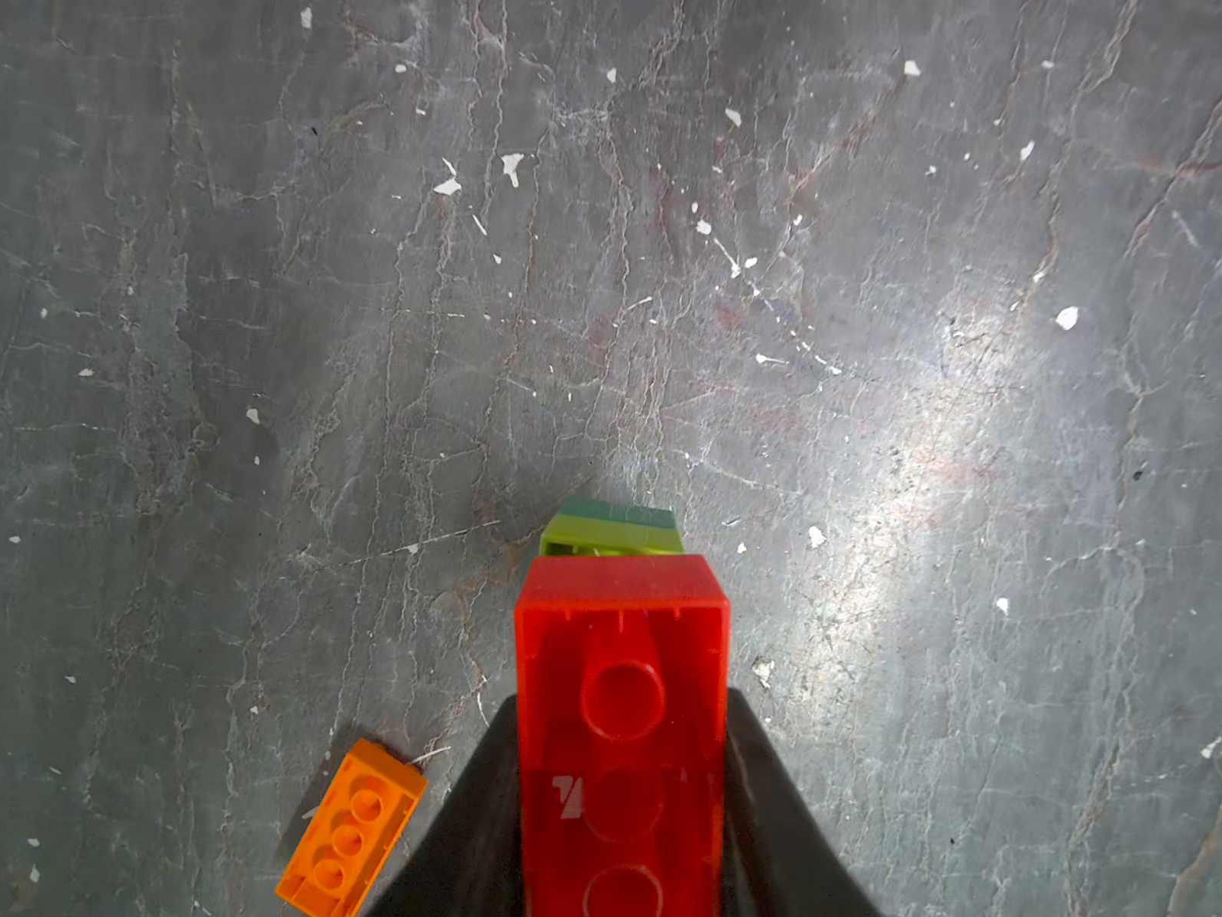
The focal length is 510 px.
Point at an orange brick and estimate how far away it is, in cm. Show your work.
Position in the image: (373, 797)
Opposite edges: (314, 815), (388, 856)
Size in pixels = √((388 − 314)² + (856 − 815)²) = 85 px
Actual size ≈ 3.2 cm
Depth = focal length × actual size ÷ size in pixels = 510 × 3.2 ÷ 85 = 19.2 cm
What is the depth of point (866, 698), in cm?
19.2
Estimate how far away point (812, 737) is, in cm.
19.5
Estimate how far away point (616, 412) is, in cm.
18.9
